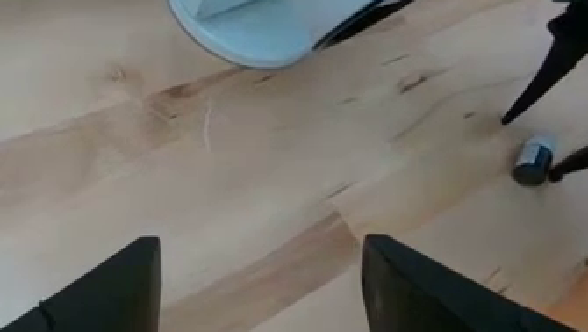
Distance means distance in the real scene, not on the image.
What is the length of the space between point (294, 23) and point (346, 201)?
0.118 meters

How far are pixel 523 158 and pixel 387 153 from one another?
0.104 m

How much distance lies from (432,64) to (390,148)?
9.1 cm

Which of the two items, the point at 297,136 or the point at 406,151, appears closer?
the point at 297,136

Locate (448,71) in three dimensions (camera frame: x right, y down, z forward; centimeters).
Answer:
(10.7, -6.7, 42.0)

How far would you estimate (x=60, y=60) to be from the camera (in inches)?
11.18

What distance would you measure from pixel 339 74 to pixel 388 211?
0.309 ft

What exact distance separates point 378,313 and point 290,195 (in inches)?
8.42

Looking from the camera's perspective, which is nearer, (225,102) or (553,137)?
(225,102)

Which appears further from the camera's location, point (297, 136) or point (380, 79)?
point (380, 79)

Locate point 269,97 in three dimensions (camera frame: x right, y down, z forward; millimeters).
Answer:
(-15, -40, 336)

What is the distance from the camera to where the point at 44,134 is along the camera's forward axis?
0.861 ft

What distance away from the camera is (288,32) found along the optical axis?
0.356 meters

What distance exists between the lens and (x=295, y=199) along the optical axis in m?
0.311

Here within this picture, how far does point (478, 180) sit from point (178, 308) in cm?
21.9

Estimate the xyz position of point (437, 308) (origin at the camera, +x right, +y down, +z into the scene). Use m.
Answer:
(0.019, 0.019, 0.079)

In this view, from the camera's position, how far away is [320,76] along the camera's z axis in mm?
362

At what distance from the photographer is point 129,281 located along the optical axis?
8.1 cm

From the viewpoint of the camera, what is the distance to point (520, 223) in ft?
1.248

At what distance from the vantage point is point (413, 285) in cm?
8.6

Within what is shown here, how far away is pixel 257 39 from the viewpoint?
0.341m

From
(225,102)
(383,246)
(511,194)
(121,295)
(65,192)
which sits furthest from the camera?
(511,194)

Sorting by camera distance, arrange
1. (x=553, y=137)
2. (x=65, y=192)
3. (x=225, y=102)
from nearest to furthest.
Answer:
1. (x=65, y=192)
2. (x=225, y=102)
3. (x=553, y=137)
